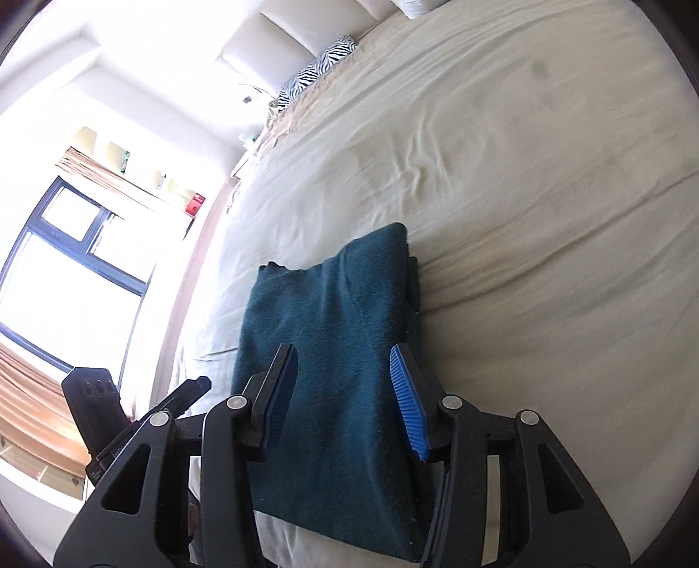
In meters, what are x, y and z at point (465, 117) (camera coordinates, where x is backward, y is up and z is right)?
(-0.305, 0.232, 0.178)

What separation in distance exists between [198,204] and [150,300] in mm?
1066

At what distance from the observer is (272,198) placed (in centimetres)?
68.1

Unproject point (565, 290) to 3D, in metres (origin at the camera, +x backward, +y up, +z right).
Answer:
(-0.153, -0.008, 0.172)

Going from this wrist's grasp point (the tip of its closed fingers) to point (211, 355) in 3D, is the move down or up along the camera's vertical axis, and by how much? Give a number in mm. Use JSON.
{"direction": "down", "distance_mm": 130}

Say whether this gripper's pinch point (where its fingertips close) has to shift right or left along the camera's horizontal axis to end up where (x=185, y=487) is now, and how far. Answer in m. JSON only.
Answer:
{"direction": "left", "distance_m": 0.045}

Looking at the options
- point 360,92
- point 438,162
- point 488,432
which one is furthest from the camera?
point 360,92

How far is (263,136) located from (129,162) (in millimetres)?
1737

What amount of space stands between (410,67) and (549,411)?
73.2 cm

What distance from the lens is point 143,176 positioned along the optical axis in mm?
2073

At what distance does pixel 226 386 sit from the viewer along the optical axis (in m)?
0.430

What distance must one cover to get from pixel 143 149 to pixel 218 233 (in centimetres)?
172.8

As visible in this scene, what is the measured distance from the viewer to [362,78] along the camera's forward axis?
712mm

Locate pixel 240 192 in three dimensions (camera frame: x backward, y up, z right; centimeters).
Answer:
(-104.5, 37.0, -42.8)

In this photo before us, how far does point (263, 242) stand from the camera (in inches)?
22.58

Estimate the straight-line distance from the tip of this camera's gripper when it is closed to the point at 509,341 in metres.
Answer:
0.132

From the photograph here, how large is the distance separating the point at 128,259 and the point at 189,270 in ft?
3.941

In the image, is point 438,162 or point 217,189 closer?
point 438,162

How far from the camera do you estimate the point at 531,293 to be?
174 mm

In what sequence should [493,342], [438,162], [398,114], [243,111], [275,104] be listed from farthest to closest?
[243,111] → [275,104] → [398,114] → [438,162] → [493,342]

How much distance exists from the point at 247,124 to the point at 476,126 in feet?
7.497

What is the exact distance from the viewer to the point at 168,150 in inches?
68.91

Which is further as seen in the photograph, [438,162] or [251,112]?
[251,112]

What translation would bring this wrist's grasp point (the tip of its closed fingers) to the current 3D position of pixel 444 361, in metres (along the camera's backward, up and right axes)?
(-0.074, -0.030, 0.083)

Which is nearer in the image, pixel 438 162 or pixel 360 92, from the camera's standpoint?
pixel 438 162

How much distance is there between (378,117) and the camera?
0.481 meters

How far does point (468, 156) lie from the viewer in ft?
0.905
